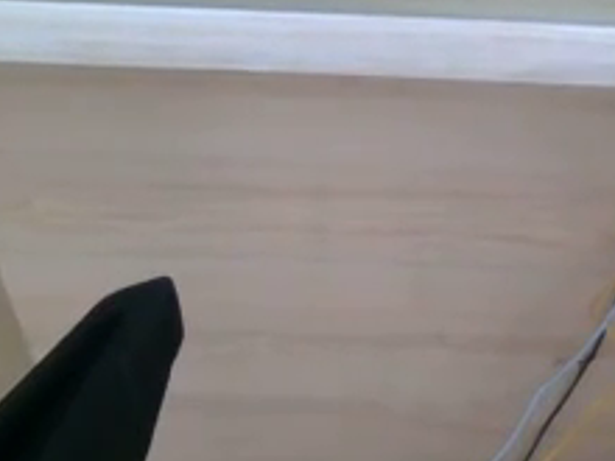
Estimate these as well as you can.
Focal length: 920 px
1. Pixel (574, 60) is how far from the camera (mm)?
It's about 278 mm away.
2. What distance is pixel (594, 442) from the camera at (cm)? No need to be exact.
The depth is 107 cm.
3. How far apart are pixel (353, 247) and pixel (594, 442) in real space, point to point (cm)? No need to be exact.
approx 41 cm
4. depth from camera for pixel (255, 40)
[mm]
Its depth is about 288 mm.
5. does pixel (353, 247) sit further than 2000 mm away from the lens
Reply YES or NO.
NO
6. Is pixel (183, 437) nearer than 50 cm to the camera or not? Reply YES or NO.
NO
